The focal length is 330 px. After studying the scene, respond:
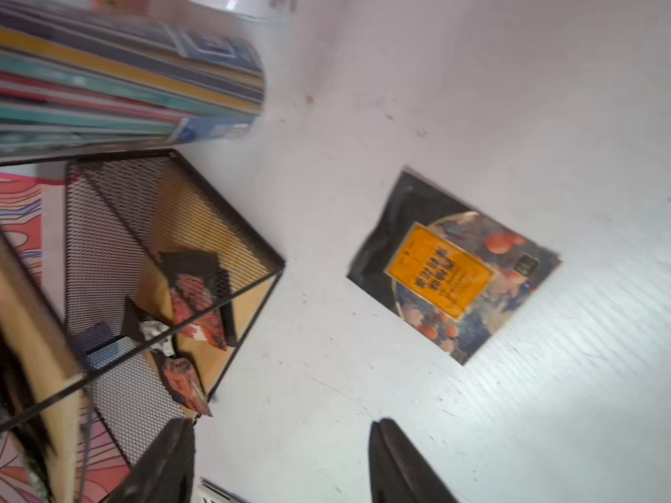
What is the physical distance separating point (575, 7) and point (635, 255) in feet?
0.345

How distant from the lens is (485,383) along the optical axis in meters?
0.221

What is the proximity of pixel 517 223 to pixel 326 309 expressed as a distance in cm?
14.0

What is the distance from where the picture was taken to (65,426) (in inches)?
7.19

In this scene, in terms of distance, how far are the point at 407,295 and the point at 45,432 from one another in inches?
10.80

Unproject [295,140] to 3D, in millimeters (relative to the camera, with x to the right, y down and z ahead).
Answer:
(-30, -74, 232)

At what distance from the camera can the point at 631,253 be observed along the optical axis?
0.557ft

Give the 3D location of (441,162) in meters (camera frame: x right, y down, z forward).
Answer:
(0.058, -0.046, 0.193)

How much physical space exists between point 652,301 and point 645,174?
0.055 metres

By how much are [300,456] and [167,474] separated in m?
0.310

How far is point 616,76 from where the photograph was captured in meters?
0.155

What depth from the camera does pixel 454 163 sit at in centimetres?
19.0

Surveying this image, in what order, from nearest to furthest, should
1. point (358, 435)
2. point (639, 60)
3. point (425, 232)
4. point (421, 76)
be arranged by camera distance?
point (639, 60)
point (421, 76)
point (425, 232)
point (358, 435)

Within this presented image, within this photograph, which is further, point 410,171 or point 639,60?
point 410,171

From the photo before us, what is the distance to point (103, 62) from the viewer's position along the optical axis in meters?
0.137

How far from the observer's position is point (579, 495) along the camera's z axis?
8.32 inches

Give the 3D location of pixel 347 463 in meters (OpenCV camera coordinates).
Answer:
(0.009, 0.181, 0.301)

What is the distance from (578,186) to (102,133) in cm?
23.4

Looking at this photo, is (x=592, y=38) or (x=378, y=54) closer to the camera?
(x=592, y=38)

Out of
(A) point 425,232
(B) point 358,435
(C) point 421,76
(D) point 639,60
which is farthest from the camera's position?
(B) point 358,435

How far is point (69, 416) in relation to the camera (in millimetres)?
172

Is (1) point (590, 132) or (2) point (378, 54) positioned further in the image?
(2) point (378, 54)

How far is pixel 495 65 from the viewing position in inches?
6.71
